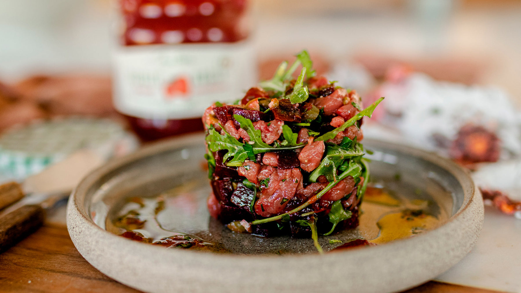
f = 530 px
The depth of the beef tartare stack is 221 millimetres.
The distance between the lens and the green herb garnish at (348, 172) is 227 millimetres.
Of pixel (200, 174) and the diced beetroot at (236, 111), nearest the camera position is the diced beetroot at (236, 111).
